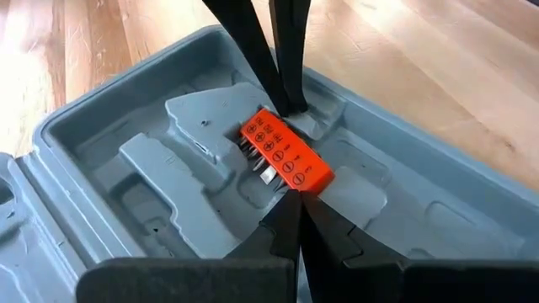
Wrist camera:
Query: Need the orange bit holder's length.
Result: It comes to about 48 millimeters.
Query: What's the actual width across the orange bit holder?
Result: I'd say 18 millimeters.
Query: Checking: how far is the orange bit holder @ (285, 157) from the tool case @ (421, 220)?
Result: Straight line: 67 millimeters.
